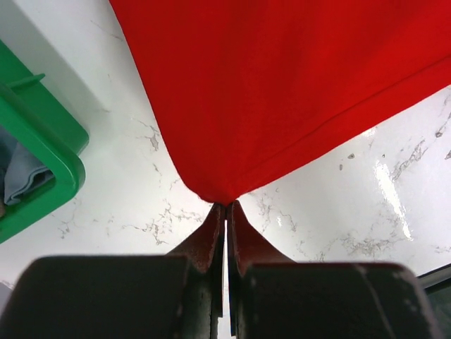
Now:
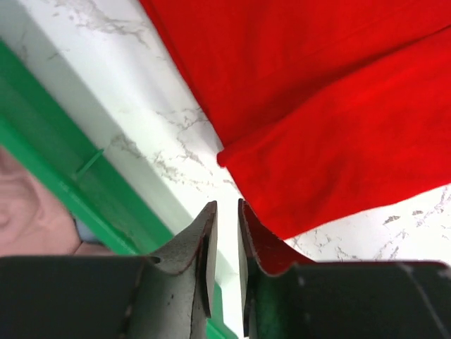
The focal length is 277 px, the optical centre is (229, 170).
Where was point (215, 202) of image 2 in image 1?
moved
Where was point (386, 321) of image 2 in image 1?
on the gripper
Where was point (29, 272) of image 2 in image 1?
on the gripper
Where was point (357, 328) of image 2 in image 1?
on the gripper
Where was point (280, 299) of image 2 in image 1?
on the gripper
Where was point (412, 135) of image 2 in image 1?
out of view
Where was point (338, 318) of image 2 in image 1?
on the gripper
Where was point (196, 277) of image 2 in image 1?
on the gripper
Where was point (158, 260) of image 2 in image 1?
on the gripper
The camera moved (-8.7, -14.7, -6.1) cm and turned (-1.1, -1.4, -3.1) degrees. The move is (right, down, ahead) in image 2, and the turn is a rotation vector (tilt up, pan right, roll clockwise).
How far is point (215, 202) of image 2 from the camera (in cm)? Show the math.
Match in image 1: it moved, so can't triangulate
Depth: about 14.2 cm
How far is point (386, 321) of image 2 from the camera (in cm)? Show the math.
Match in image 1: it moves with the camera, so can't triangulate
Depth: about 2.9 cm
